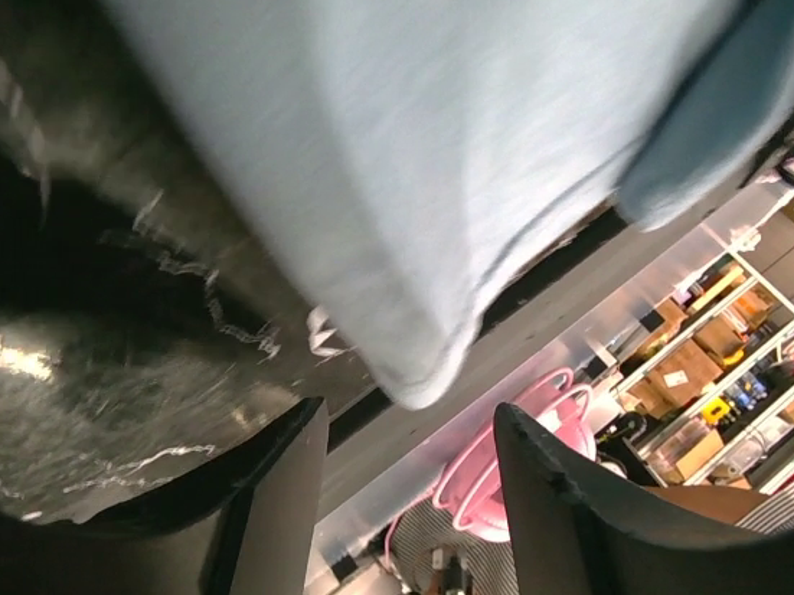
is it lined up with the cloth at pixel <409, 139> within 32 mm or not no
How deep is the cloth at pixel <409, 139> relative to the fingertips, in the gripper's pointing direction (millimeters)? 6 mm
